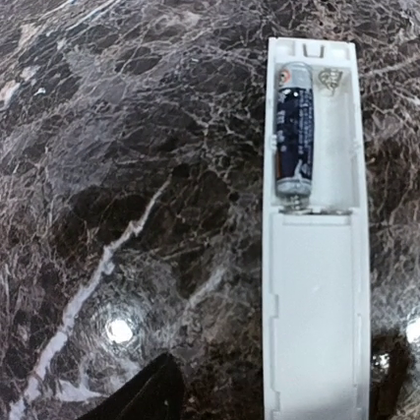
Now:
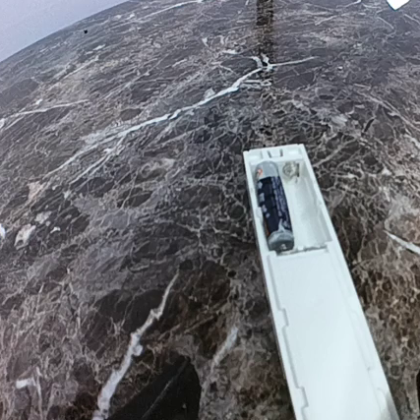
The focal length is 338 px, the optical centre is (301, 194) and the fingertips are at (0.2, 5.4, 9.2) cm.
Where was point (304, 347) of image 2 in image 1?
[289, 345]
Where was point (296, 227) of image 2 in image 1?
[318, 166]
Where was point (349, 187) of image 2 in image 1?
[411, 117]
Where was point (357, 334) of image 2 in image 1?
[355, 345]
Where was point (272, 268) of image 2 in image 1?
[274, 232]
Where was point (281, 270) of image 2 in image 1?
[285, 237]
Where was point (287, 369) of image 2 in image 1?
[264, 364]
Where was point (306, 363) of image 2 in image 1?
[286, 363]
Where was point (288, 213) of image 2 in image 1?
[312, 150]
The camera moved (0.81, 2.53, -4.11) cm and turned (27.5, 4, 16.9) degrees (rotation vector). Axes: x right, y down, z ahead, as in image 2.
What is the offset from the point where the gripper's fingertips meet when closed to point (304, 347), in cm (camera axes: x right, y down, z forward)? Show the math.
Same point in image 1: (289, 345)
Lens distortion: large, but it has little effect on this depth
Without the rotation = (289, 345) rotated by (-27.5, -4, -16.9) degrees = (351, 616)
Shift in y = 616 - 347 = 269 px
Pixels from centre = 616 - 194 = 422 px
Depth = (focal length * move down - pixels from centre * move ahead) / shift = (338 * 2.53 - 422 * (-4.11)) / 269 = (855.14 - (-1734.42)) / 269 = 2589.56 / 269 = 9.6 cm
Right of the camera ≈ 0.1 cm
Down from the camera ≈ 4.7 cm
Offset = (right, down, depth) - fingertips = (0.1, 4.7, 9.6) - (0.2, 5.4, 9.2) = (-0.1, -0.7, 0.4) cm
Would the fingertips close on that exact spot? maybe
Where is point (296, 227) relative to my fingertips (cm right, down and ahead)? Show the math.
Same point in image 1: (318, 166)
Lens distortion: small
Without the rotation = (318, 166) rotated by (-27.5, -4, -16.9) degrees = (311, 333)
Shift in y = 333 - 227 = 106 px
Pixels from centre = 333 - 194 = 139 px
Depth = (focal length * move down - pixels from centre * move ahead) / shift = (338 * 2.53 - 139 * (-4.11)) / 106 = (855.14 - (-571.29)) / 106 = 1426.43 / 106 = 13.5 cm
Right of the camera = (x - centre x) * depth / focal length = (296 - 301) * 13.5 / 338 = -0.2 cm
Down from the camera = (y - centre y) * depth / focal length = (227 - 194) * 13.5 / 338 = 1.3 cm
Offset = (right, down, depth) - fingertips = (-0.2, 1.3, 13.5) - (0.2, 5.4, 9.2) = (-0.4, -4.1, 4.3) cm
Would the fingertips close on that exact spot? no
